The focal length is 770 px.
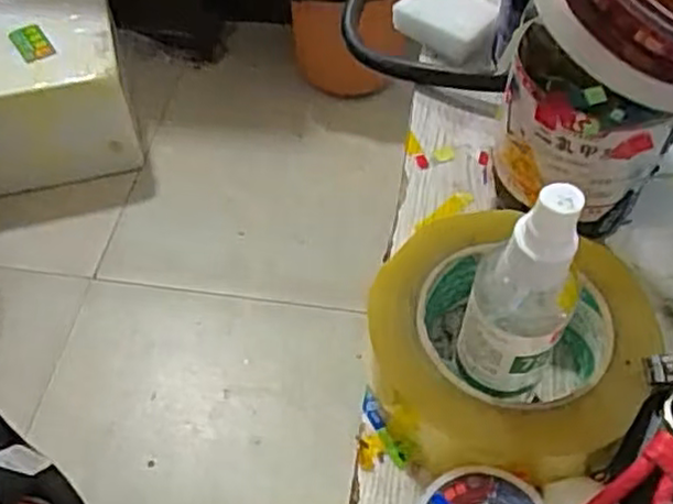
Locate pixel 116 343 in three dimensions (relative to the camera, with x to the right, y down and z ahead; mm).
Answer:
(-347, 145, 1229)

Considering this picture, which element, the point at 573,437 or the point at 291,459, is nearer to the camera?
the point at 573,437

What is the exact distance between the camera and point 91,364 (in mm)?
1202

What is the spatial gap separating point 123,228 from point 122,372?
0.967 ft

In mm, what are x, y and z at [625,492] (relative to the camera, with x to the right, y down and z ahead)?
(111, 92, 293)

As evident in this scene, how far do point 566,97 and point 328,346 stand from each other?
36.92 inches

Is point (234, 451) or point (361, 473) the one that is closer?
point (361, 473)

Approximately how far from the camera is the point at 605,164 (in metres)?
0.354

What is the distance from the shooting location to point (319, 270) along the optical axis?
4.257ft

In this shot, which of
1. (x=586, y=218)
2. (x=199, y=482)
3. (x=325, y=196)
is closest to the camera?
(x=586, y=218)

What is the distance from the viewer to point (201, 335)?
49.03 inches

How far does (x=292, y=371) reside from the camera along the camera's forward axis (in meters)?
1.222

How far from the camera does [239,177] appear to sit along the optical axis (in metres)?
1.449

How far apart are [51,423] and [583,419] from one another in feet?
3.246

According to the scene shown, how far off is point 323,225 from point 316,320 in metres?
0.193

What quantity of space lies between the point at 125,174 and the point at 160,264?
222 millimetres

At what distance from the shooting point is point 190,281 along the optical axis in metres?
1.305

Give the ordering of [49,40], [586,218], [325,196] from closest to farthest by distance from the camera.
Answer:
[586,218], [49,40], [325,196]

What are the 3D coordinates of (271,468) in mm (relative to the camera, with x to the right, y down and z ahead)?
(-94, 315, 1131)

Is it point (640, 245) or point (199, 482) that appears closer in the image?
point (640, 245)

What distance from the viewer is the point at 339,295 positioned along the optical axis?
1.271 m

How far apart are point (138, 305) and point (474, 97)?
921 millimetres

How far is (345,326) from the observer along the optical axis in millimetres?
1253
